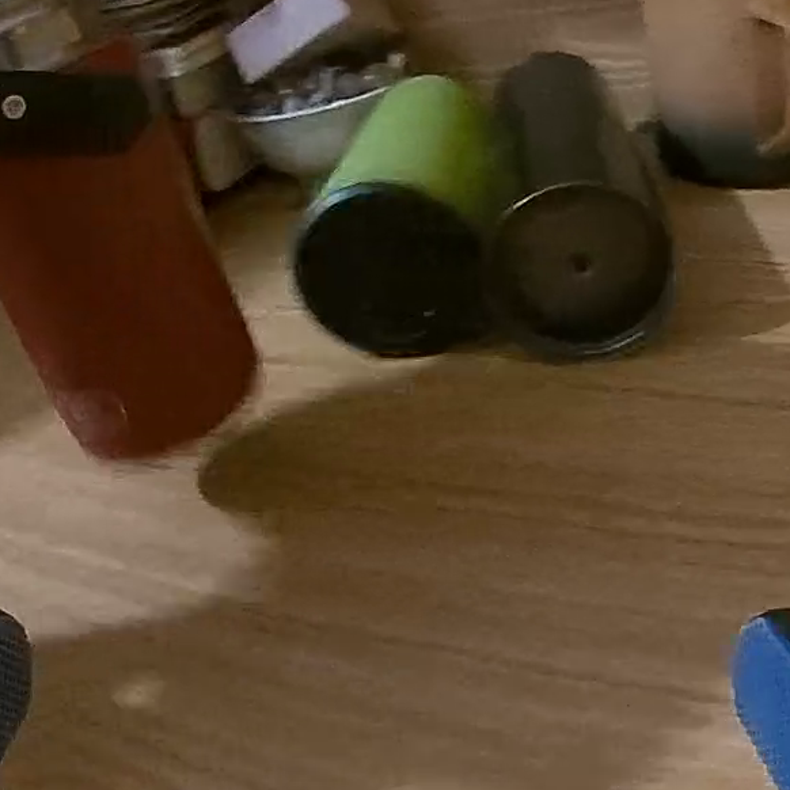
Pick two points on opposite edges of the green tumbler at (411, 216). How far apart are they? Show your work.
Real size ≈ 5.8 cm
Opposite edges: (315, 199), (489, 230)
Size in the image = √((489 − 315)² + (230 − 199)²) = 177 px
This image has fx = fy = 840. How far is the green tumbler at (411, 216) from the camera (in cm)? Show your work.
Depth = focal length × real size ÷ size in the image = 840 × 5.8 ÷ 177 = 27.5 cm
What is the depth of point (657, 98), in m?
0.381
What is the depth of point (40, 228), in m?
0.183
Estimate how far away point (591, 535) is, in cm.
21.0
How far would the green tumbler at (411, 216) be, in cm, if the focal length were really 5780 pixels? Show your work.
Depth = focal length × real size ÷ size in the image = 5780 × 5.8 ÷ 177 = 189.4 cm
